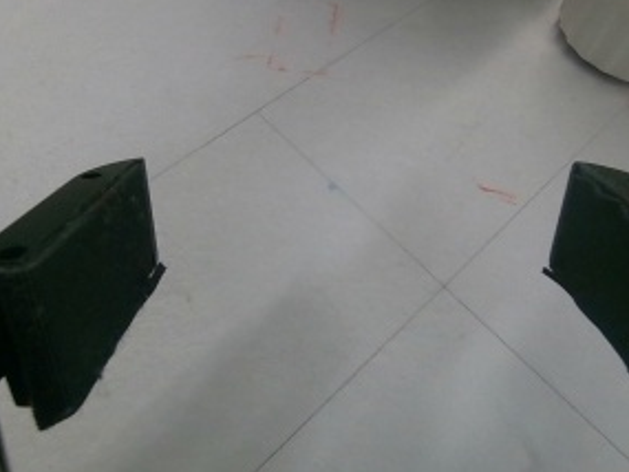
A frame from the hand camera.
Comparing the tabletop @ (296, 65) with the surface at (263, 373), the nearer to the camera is the surface at (263, 373).
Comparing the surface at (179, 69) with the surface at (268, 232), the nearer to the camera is the surface at (268, 232).
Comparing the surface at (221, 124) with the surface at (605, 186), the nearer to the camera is the surface at (605, 186).
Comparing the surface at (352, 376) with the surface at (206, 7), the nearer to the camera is the surface at (352, 376).
